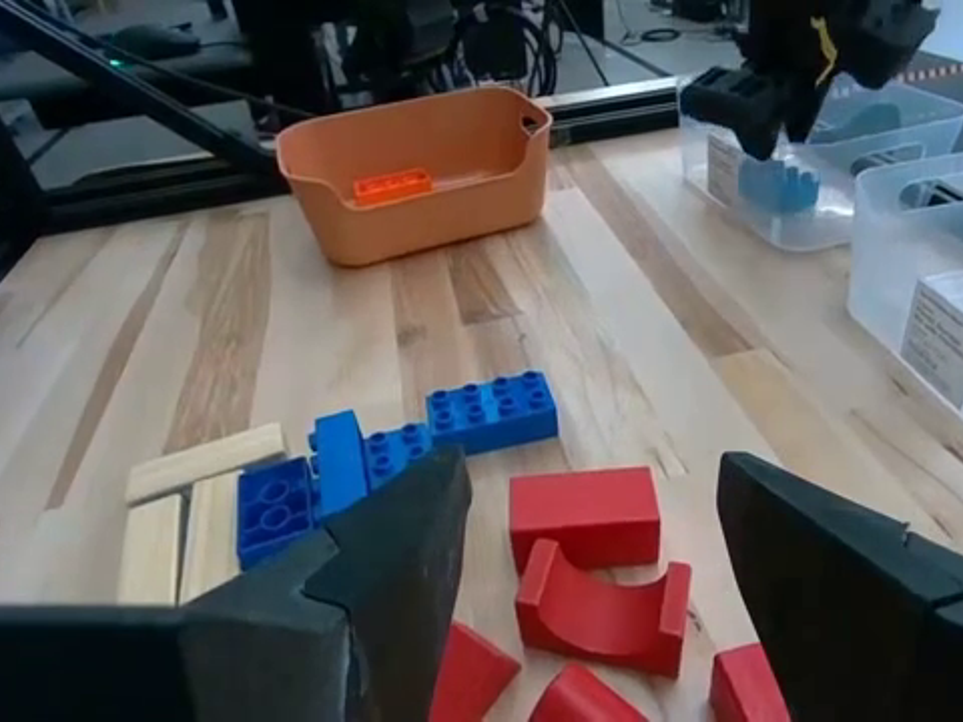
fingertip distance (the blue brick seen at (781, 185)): 400mm
